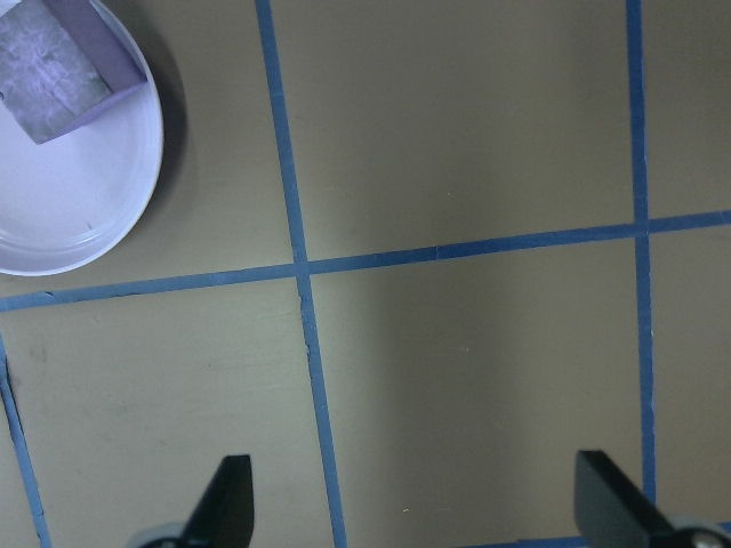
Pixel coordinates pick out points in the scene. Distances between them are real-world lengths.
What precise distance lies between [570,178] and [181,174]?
27.0 cm

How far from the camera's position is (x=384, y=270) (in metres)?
0.38

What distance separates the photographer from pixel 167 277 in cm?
38.4

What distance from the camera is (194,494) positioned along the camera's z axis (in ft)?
1.35

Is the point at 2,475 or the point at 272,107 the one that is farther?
the point at 2,475

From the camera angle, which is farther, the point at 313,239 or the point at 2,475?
the point at 2,475

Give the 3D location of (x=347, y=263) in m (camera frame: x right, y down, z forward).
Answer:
(-0.017, -0.005, 0.377)

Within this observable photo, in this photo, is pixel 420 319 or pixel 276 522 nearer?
pixel 420 319

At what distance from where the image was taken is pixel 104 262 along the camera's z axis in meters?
0.38

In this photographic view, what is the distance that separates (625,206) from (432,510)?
266mm

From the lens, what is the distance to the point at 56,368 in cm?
39.9

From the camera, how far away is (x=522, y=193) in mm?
364

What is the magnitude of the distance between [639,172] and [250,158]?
26.7 cm

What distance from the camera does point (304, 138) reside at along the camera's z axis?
0.36m

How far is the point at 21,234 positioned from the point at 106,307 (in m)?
0.08

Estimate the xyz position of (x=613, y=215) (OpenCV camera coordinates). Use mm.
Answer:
(167, -38, 364)

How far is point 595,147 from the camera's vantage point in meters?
0.36

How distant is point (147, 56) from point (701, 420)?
0.47 metres

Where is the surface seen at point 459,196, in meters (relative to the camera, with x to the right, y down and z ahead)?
(0.061, -0.051, 0.366)

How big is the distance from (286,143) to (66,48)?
5.39 inches

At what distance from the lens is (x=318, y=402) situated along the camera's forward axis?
0.40 meters
